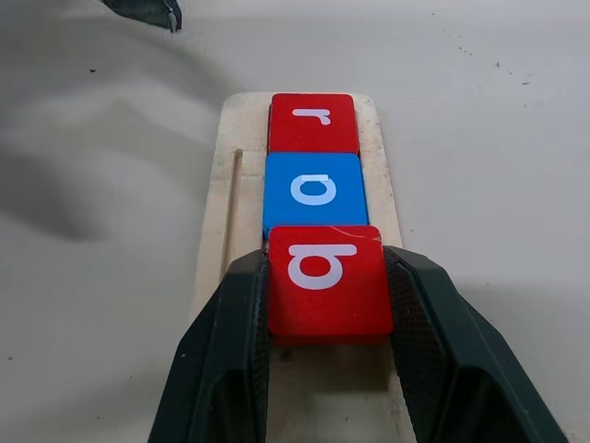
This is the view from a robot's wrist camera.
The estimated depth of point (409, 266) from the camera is 0.080 metres.
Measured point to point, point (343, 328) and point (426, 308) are 0.020 metres apart.
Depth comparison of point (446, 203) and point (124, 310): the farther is point (446, 203).
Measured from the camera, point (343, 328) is 0.081 metres away.
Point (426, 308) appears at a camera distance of 0.068 metres.
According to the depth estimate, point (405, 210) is 0.121 metres from the camera.
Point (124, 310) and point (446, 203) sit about 0.106 metres from each other.
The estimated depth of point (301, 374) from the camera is 0.092 metres.
